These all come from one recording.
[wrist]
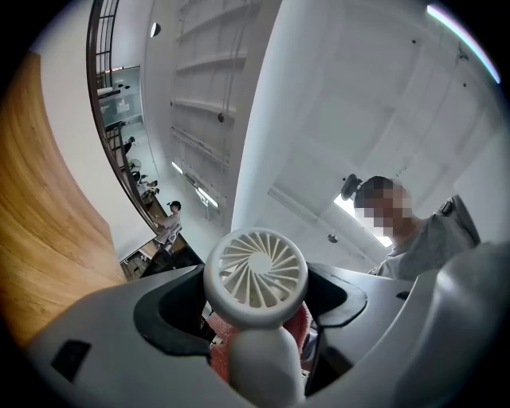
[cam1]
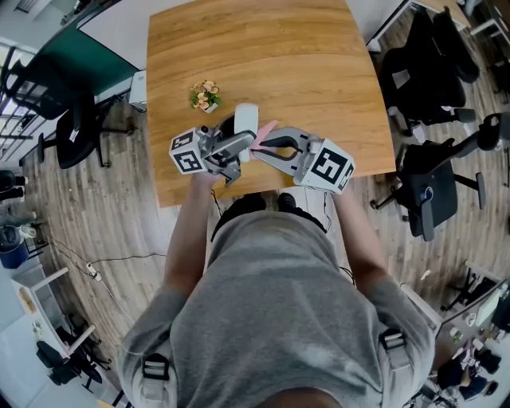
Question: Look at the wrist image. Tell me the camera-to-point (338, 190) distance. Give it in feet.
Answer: The camera is 7.4 feet from point (338, 190).

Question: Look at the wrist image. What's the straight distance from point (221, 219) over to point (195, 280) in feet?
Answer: I'd say 15.9 feet.

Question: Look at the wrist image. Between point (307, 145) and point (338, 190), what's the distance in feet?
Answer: Roughly 3.8 feet.

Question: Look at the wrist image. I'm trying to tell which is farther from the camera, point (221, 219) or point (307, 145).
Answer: Point (221, 219), it's more distant.

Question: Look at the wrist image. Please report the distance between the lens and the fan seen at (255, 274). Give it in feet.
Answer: Looks like 0.3 feet.

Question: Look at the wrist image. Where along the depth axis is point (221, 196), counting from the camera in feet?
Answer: It's about 15.0 feet away.

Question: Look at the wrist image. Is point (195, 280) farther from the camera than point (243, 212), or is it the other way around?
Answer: That would be point (243, 212).

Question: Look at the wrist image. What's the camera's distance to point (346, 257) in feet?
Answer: Roughly 8.4 feet.

